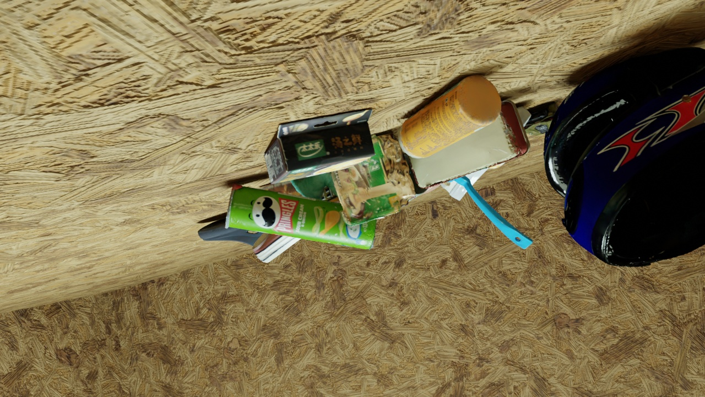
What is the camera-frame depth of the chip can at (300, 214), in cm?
81.0
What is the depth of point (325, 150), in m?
0.59
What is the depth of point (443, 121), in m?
0.58
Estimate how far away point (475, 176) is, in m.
0.84
